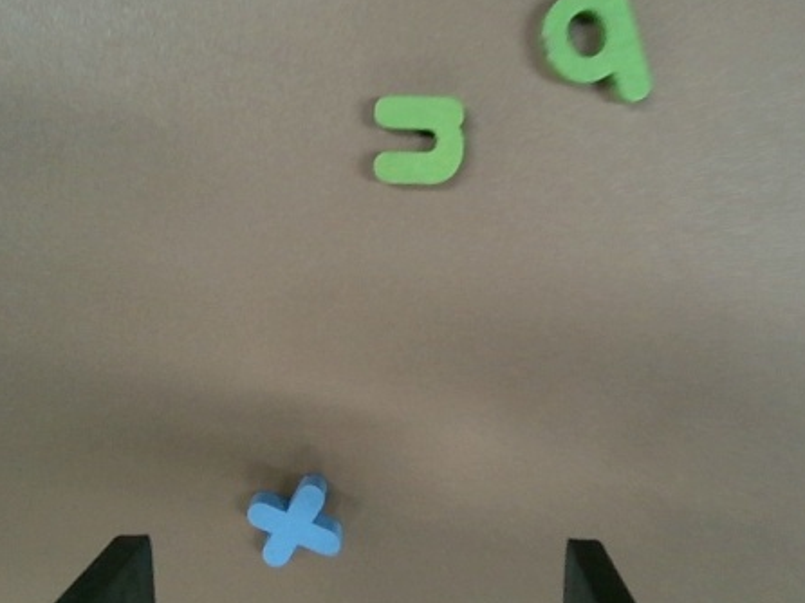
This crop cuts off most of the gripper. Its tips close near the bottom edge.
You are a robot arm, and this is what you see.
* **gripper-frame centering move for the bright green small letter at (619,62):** 6.8cm right; 12.7cm up
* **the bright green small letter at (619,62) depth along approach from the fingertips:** 3.1cm
